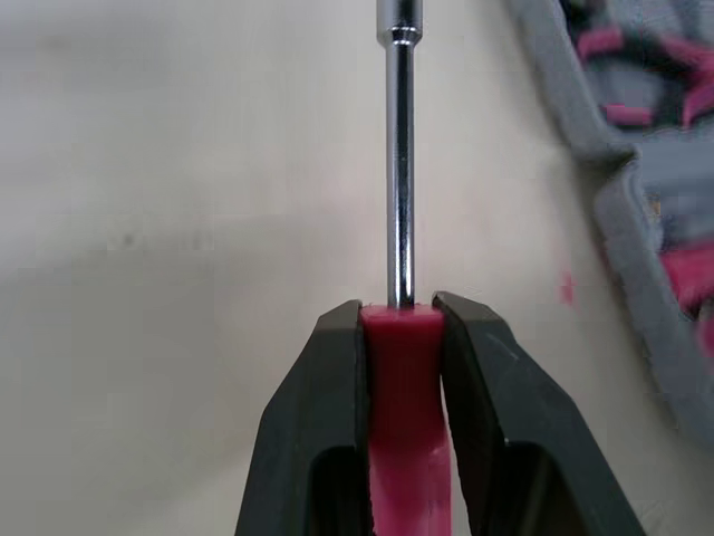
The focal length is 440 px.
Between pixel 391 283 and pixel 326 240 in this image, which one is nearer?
pixel 391 283

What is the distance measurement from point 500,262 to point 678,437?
0.094 metres

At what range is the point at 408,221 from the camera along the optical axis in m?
0.094

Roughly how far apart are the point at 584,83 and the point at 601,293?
86mm

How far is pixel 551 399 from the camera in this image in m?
0.064

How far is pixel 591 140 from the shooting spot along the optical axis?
175 mm

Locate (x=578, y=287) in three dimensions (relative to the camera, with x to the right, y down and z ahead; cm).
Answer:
(8.0, 0.7, 16.1)

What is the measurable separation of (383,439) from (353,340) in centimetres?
2.3

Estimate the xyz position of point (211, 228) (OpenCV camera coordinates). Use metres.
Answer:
(-0.042, -0.011, 0.124)

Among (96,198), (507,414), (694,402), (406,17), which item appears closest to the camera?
(507,414)

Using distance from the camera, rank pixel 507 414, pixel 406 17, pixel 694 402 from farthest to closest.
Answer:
pixel 694 402, pixel 406 17, pixel 507 414

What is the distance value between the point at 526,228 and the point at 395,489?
108 millimetres

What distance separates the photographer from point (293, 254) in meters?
0.130

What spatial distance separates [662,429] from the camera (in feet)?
0.516

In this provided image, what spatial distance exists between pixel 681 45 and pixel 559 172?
9.9cm

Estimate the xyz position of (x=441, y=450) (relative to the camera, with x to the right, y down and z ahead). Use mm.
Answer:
(16, 36, 87)

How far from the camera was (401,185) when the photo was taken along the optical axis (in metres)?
0.092

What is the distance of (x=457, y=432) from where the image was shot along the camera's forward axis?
0.079 m

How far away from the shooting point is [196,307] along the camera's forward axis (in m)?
0.117

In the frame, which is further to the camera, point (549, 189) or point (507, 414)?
point (549, 189)

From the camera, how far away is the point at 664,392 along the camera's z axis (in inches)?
6.36

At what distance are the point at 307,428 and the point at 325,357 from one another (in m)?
0.014

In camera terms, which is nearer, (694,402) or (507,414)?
(507,414)
